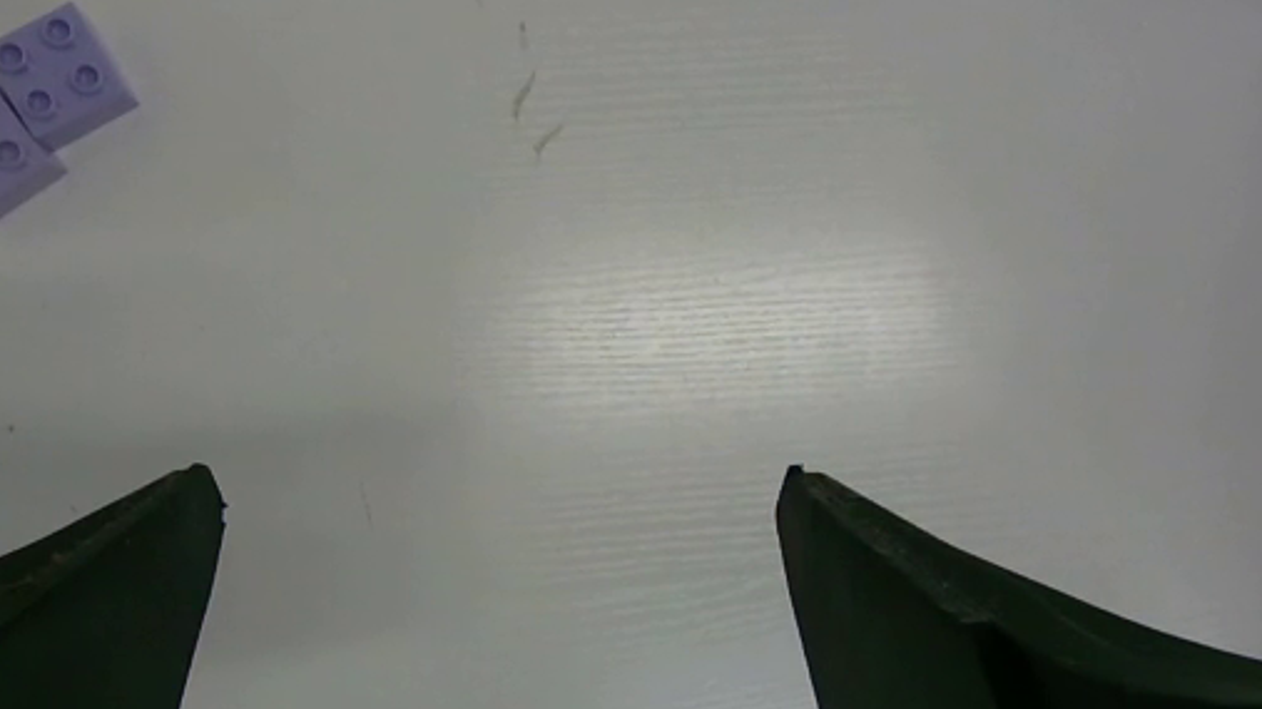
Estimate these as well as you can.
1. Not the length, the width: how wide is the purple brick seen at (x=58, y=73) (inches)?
Something like 1.3 inches.
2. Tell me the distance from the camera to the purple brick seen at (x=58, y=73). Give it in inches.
I'd say 11.7 inches.
